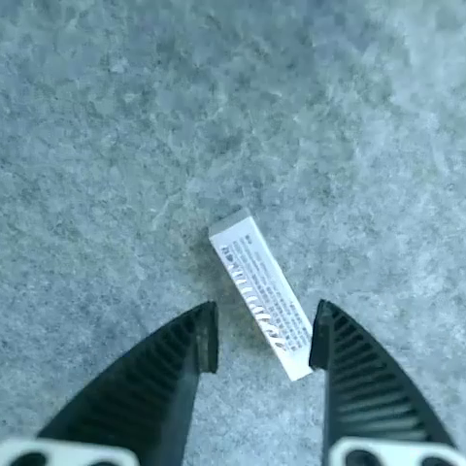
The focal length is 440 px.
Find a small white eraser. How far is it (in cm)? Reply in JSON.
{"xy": [258, 289], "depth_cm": 14.2}
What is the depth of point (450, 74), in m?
0.14
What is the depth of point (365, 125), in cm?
14.6
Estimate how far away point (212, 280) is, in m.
0.16
